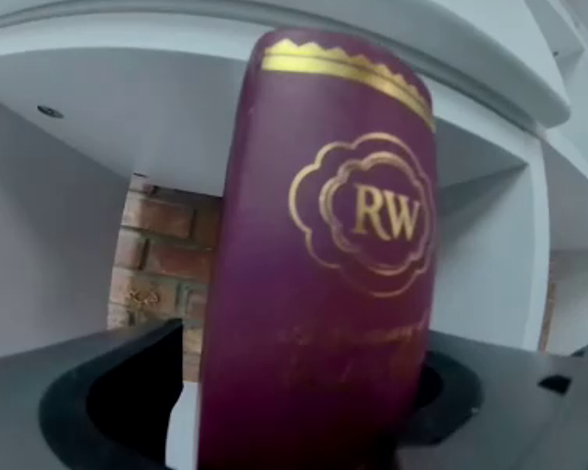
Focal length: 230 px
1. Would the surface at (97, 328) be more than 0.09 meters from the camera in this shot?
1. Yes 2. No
1. Yes
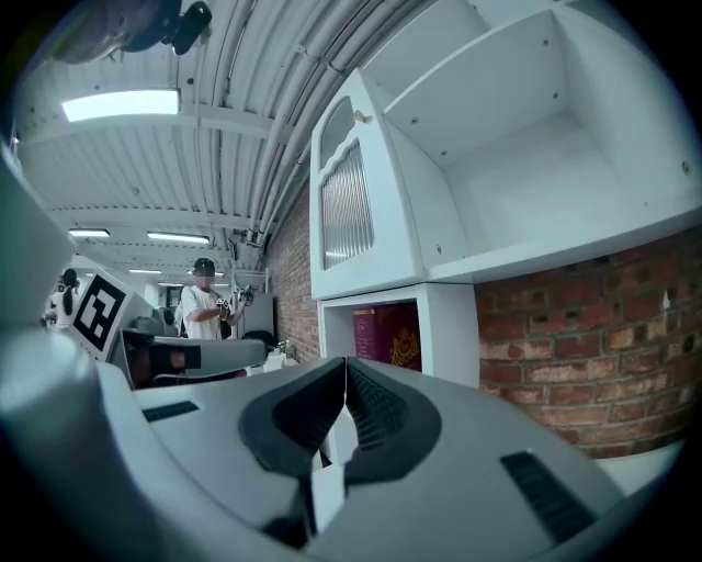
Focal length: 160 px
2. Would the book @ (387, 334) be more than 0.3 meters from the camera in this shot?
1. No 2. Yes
1. No
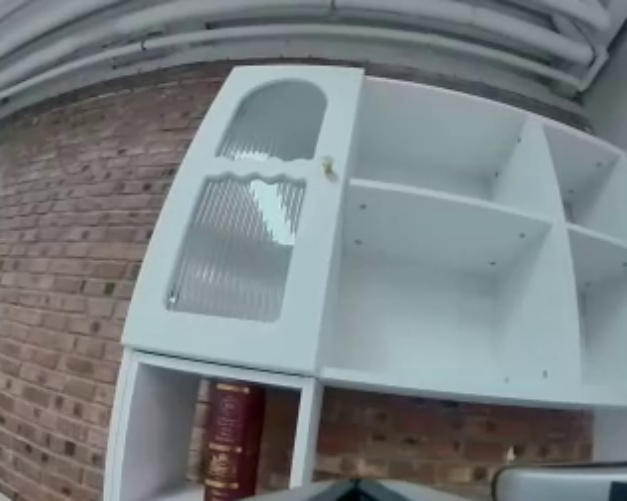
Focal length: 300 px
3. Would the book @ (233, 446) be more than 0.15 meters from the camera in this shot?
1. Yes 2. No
1. Yes
